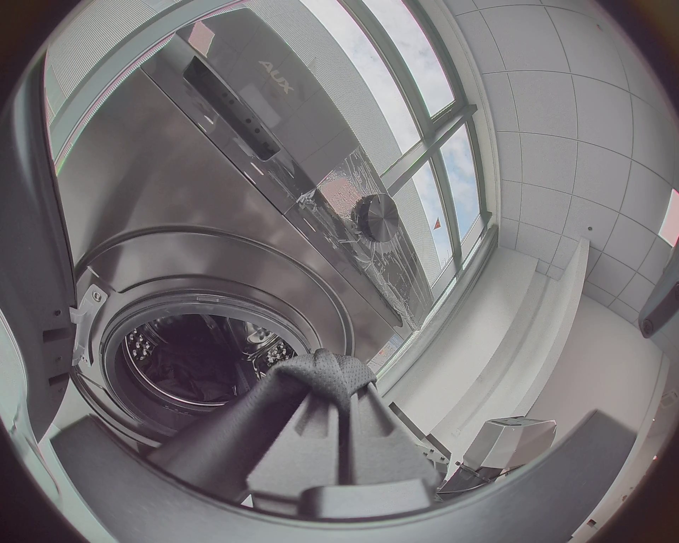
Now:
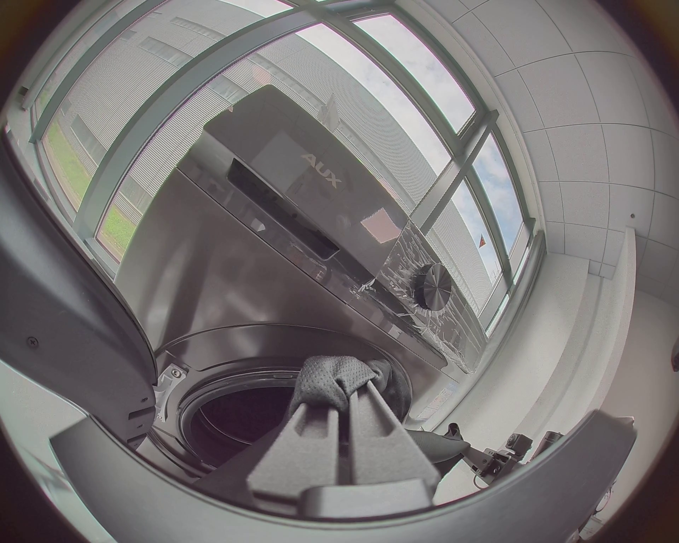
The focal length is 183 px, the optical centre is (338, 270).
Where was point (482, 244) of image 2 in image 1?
[436, 226]
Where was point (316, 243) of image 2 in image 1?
[258, 142]
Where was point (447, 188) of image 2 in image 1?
[410, 166]
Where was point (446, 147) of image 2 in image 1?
[418, 128]
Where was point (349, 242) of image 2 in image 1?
[293, 147]
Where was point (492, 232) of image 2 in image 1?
[447, 217]
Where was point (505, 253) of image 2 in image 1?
[458, 239]
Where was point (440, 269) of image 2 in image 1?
[388, 201]
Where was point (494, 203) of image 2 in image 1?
[454, 190]
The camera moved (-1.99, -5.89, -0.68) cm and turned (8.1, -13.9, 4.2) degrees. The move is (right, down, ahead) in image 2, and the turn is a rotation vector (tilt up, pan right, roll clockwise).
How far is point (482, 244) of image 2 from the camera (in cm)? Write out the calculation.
Match in image 1: (436, 226)
Lens distortion: too large to triangulate
Depth by eye: about 141.7 cm
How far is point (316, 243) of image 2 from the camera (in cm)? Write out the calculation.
Match in image 1: (258, 142)
Lens distortion: too large to triangulate
Depth by eye: about 16.0 cm
